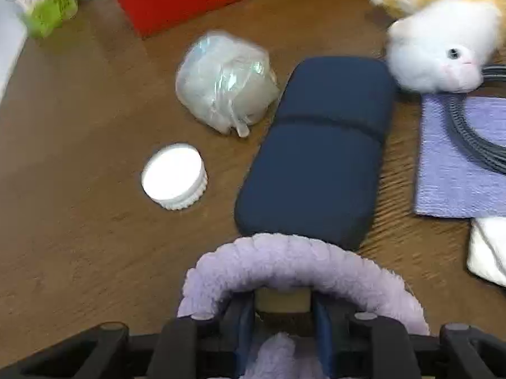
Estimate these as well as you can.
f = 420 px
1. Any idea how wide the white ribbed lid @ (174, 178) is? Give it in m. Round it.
about 0.04 m
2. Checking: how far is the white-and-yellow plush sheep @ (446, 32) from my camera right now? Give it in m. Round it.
about 0.23 m
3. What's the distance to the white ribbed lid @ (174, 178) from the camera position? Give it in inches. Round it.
about 10 in
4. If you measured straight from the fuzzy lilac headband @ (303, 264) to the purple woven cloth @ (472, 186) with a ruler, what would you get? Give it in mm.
about 129 mm
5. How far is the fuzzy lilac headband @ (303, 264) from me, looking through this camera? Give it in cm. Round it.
about 13 cm
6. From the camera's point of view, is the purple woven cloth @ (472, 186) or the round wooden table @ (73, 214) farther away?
the round wooden table
